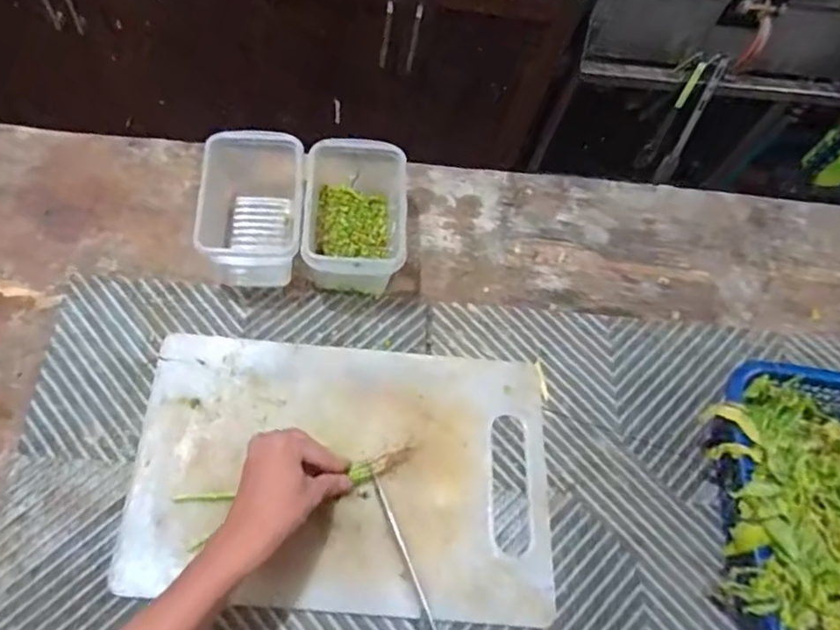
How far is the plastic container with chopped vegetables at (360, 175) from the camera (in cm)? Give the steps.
Endpoints: (353, 138), (353, 291)
Physical size ~ 16.9 cm
Size in the image = 291 - 138 = 153 px
Focal length ~ 620 px
Distance = focal length * physical size / size in the image = 620 * 16.9 / 153 = 68.5 cm
